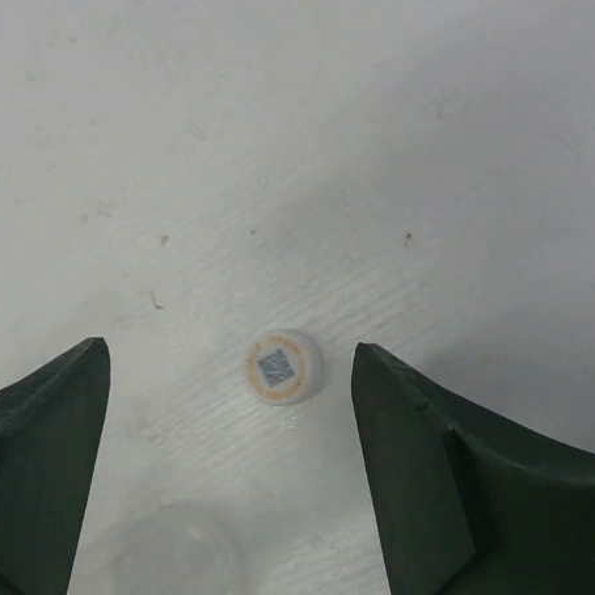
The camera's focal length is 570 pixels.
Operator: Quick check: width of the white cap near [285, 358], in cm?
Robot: 3.1 cm
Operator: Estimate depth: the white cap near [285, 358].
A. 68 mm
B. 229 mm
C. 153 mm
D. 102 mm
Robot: B. 229 mm
